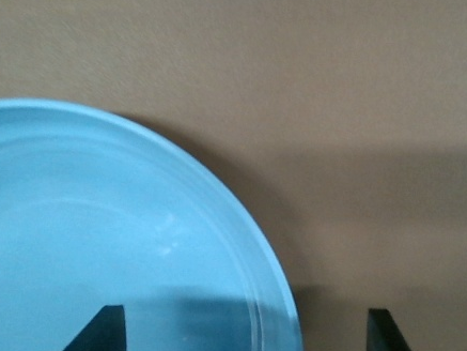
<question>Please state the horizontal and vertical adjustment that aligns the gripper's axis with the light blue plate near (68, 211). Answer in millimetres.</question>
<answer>It's 78 mm left and 39 mm up.</answer>
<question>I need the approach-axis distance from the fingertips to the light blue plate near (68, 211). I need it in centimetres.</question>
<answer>1.7 cm ahead.</answer>
